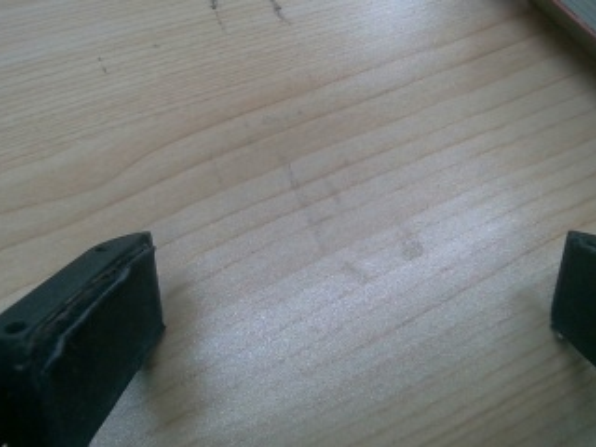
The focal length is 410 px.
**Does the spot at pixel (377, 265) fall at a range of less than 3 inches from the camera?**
No

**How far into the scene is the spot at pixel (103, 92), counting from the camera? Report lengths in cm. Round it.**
13

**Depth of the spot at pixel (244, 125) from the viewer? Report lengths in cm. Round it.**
12

